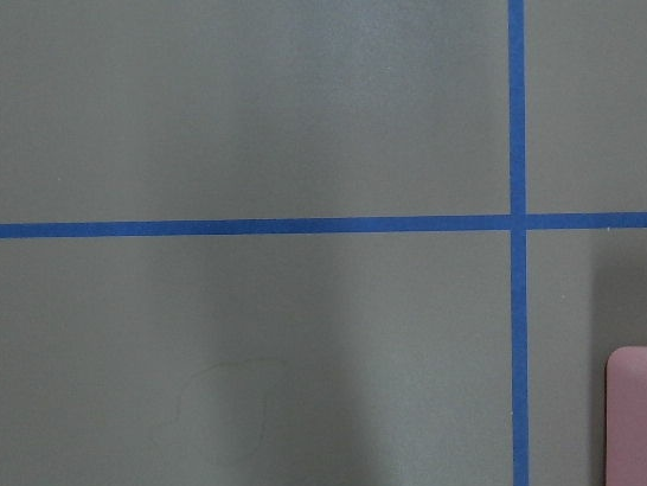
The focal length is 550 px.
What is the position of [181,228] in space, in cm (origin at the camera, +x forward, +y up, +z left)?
(37.8, 1.0, 9.7)

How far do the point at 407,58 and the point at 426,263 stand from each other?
0.136 m

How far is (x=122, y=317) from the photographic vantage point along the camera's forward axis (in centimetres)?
38.3

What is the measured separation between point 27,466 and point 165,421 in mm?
106

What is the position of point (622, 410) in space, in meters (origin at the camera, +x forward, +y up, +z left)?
(0.320, -0.099, -0.176)

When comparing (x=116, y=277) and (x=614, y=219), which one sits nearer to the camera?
(x=614, y=219)

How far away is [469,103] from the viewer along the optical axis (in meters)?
0.356

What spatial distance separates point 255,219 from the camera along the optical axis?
373mm

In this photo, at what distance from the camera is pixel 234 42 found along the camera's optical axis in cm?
37.1

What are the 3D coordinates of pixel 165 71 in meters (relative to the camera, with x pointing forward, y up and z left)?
(0.377, 0.118, 0.109)

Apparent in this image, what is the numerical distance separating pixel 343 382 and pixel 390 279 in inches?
3.00

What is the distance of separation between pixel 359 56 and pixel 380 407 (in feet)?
0.769

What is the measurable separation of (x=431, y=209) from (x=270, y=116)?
0.409 feet

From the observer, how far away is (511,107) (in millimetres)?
354

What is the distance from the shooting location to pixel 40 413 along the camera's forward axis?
1.282ft

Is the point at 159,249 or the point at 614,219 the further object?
the point at 159,249

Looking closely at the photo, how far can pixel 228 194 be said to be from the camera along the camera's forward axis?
0.374 meters

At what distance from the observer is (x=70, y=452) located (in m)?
0.389

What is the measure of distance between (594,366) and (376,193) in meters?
0.180

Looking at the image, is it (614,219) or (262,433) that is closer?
(614,219)

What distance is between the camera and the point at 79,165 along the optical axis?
1.260ft
